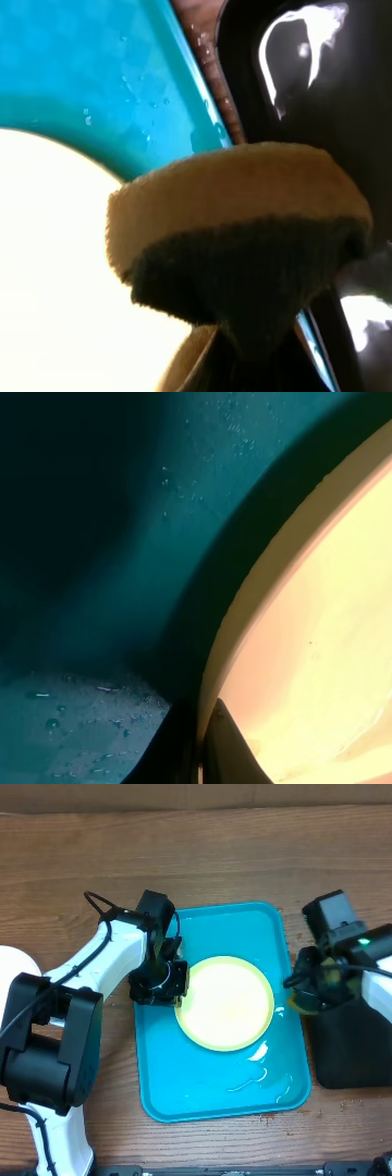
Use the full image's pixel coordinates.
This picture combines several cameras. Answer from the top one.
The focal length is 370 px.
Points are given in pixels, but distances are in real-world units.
What is the Euclidean distance between the spot at (186, 72) and the spot at (29, 215)? Use a full sentence. Going straight from the spot at (186, 72) to the spot at (29, 215) covers 4.8 inches.
Camera distance of the spot at (186, 72)? Use a full sentence. The distance between the lens and the spot at (186, 72) is 6.9 inches.
How far is the spot at (29, 215) from where the picture was taken? Use a full sentence. The distance from the camera to the spot at (29, 215) is 8.8 inches.
Depth estimate for the spot at (207, 39), please. Use a full sentence. Along the camera's viewing axis, the spot at (207, 39) is 6.8 inches out.
The spot at (340, 295) and the spot at (112, 333): which is further from the camera? Use a full sentence. Of the two, the spot at (340, 295) and the spot at (112, 333), the farther is the spot at (112, 333).
Find the distance between the spot at (74, 16) and the camera. Use a full sentence. The scene depth at the spot at (74, 16) is 7.5 inches.
Guess how far the spot at (115, 137) is from the lens. Use a full sentence. The estimated depth of the spot at (115, 137) from the camera is 7.8 inches.
